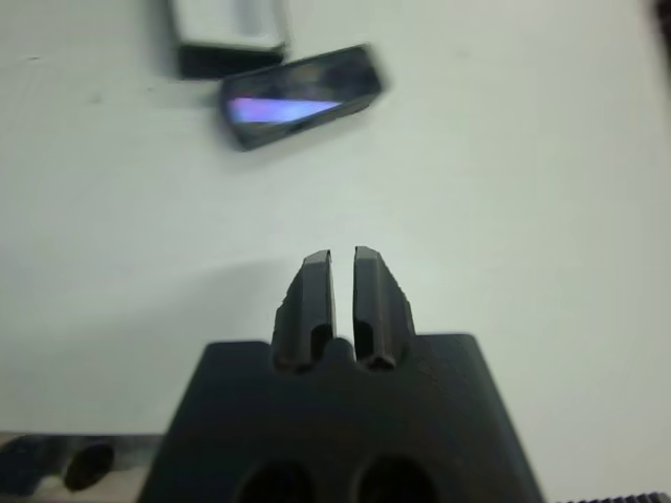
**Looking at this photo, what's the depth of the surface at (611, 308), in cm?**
27.7 cm

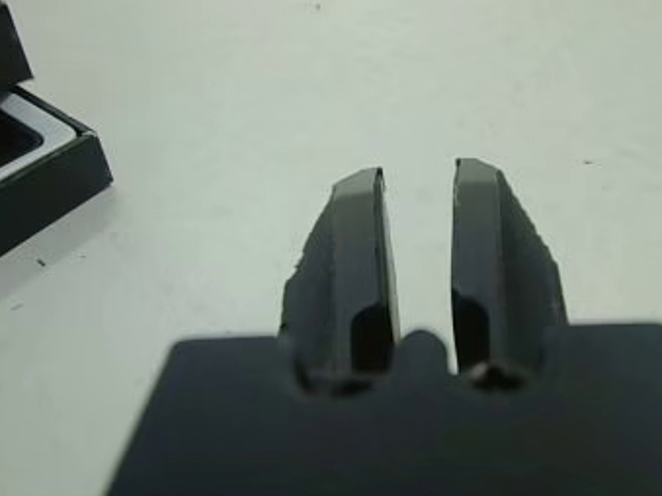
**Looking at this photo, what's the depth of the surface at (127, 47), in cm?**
25.7 cm

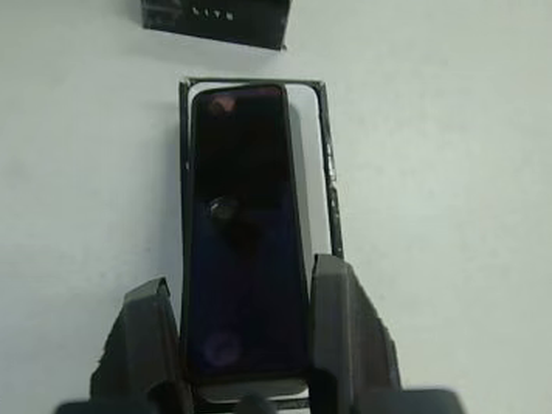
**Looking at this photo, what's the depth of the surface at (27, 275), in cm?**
14.8 cm

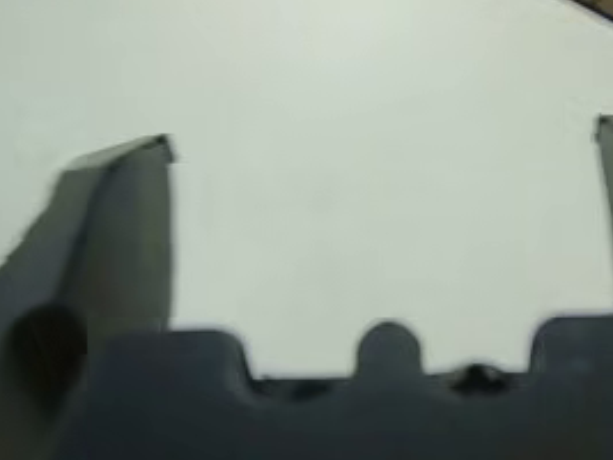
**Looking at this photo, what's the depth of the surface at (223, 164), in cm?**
31.6 cm

